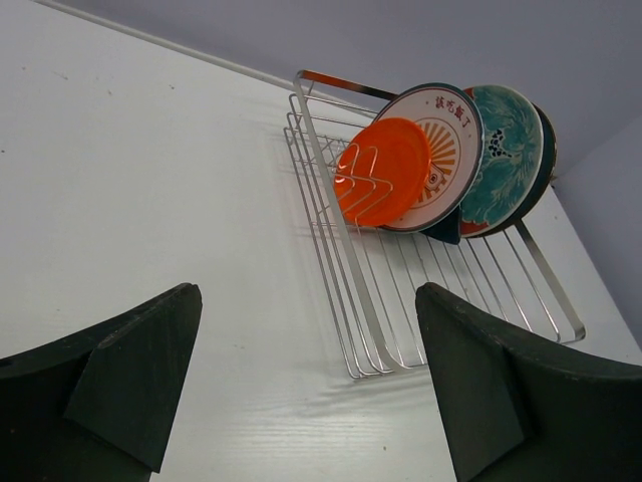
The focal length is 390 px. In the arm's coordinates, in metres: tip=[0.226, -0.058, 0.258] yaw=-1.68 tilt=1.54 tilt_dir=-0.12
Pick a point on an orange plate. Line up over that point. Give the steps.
Orange plate: pixel (384, 165)
Going straight down, the gripper lands at: (194, 429)
Gap right in the picture ≈ 0.169 m
Gap up in the picture ≈ 0.322 m
Picture right, in the arm's axes = (cos(yaw), sin(yaw)) = (cos(-1.68), sin(-1.68)) = (-0.109, -0.994)
Picture up, in the arm's axes = (-sin(yaw), cos(yaw)) = (0.994, -0.109)
Move = gap right × picture right + gap up × picture up = 0.169 × (-0.109, -0.994) + 0.322 × (0.994, -0.109) = (0.302, -0.203) m
Target = tip + move = (0.226, -0.058) + (0.302, -0.203) = (0.528, -0.261) m
Distance to move = √(0.302² + (-0.203)²) = 0.364 m
Lined up before moving (within 0.02 m)? 0.364 ≥ 0.02, so no
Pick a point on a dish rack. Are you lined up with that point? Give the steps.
Dish rack: pixel (373, 266)
Going straight down, the gripper lands at: (194, 429)
Gap right in the picture ≈ 0.195 m
Gap up in the picture ≈ 0.223 m
Picture right, in the arm's axes = (cos(yaw), sin(yaw)) = (cos(-1.68), sin(-1.68)) = (-0.109, -0.994)
Picture up, in the arm's axes = (-sin(yaw), cos(yaw)) = (0.994, -0.109)
Move = gap right × picture right + gap up × picture up = 0.195 × (-0.109, -0.994) + 0.223 × (0.994, -0.109) = (0.200, -0.218) m
Target = tip + move = (0.226, -0.058) + (0.200, -0.218) = (0.426, -0.276) m
Distance to move = √(0.200² + (-0.218)²) = 0.296 m
Lined up (within 0.02 m)? 0.296 ≥ 0.02, so no
